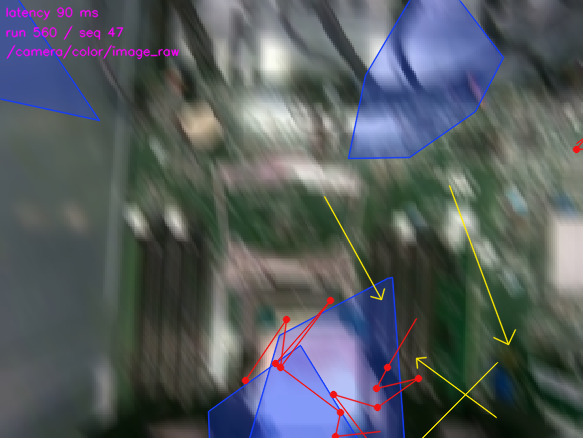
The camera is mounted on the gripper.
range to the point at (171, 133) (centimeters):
20.2
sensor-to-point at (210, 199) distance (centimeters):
19.9
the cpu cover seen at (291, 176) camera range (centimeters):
19.5
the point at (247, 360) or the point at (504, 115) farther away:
point at (504, 115)
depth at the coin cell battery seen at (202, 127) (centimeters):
19.5
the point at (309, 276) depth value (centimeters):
19.1
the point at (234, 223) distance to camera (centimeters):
19.8
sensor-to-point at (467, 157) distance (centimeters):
19.8
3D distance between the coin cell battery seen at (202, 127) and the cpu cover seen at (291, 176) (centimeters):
5.4
